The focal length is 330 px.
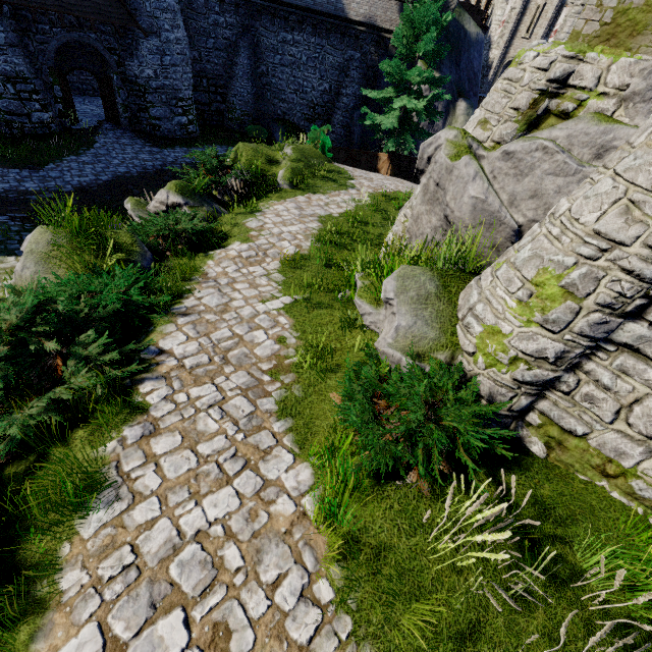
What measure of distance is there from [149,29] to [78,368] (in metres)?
23.3

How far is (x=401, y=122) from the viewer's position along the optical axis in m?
19.3

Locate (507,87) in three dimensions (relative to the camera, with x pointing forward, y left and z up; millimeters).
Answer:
(6219, -3469, 4557)

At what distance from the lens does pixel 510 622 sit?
298cm

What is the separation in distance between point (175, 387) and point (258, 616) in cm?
283

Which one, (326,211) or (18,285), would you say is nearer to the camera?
(18,285)

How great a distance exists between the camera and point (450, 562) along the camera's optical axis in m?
3.24

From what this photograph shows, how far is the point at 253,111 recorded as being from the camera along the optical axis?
25.3m

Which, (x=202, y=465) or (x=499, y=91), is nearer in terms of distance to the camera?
(x=202, y=465)

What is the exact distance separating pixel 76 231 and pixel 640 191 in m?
9.22

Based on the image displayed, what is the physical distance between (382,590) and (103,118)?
94.6ft

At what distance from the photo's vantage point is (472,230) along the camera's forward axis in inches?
227

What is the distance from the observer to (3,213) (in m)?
11.5

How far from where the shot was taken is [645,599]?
8.60 ft

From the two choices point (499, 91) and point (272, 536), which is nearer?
point (272, 536)

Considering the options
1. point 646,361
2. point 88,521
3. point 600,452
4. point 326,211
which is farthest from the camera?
point 326,211

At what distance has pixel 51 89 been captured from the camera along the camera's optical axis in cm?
1756

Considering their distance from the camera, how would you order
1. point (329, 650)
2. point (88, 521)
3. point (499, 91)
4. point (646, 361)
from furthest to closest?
point (499, 91) → point (646, 361) → point (88, 521) → point (329, 650)

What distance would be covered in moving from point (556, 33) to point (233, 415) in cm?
4189

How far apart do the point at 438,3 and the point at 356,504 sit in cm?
2293

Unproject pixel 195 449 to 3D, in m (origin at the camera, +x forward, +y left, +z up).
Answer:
(3.79, 1.52, -1.44)

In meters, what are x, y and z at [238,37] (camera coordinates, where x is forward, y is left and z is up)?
(23.06, 6.16, 20.43)

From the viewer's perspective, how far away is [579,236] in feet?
12.1
